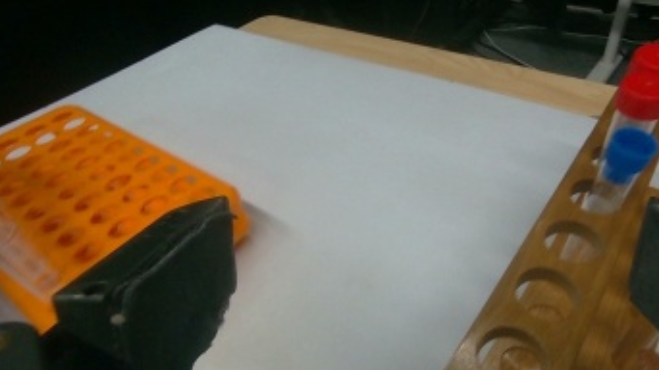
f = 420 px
Operator: The blue cap at (631, 147): how long? Give it in cm. Format: JSON
Robot: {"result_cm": 2.2}
